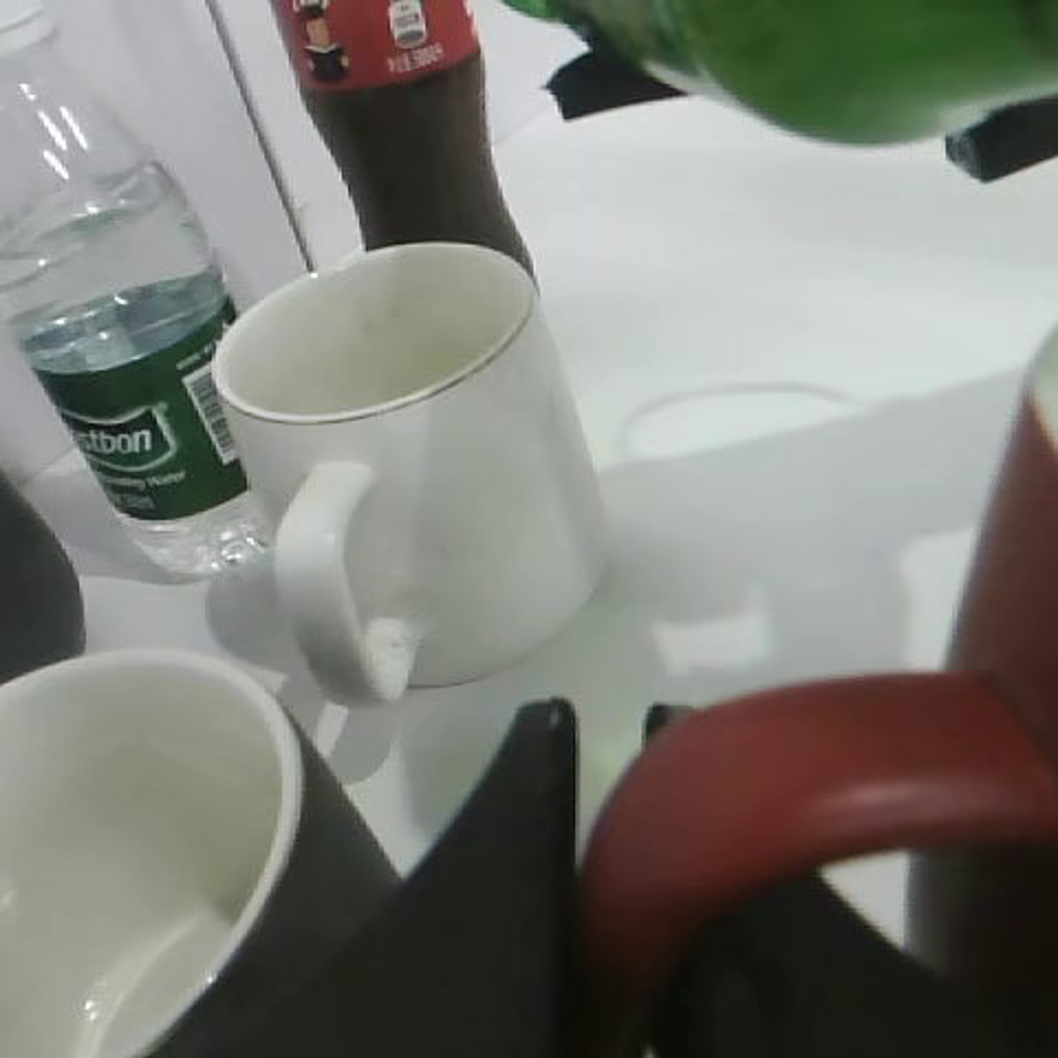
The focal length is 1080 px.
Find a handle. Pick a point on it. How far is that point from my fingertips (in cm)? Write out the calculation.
Where the fingertips would meet: at (606, 812), depth ≈ 12.0 cm
Handle: at (805, 796), depth ≈ 6.8 cm
Forward = object depth - fingertip depth = 6.8 - 12.0 = -5.2 cm
Right of the fingertips ≈ 1.1 cm
Down from the fingertips ≈ -1.6 cm
Total distance = √(forward² + right² + down²) = √((-5.2)² + 1.1² + (-1.6)²) = 5.6 cm
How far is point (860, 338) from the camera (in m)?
0.377
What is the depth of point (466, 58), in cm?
34.8
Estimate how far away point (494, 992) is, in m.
0.067
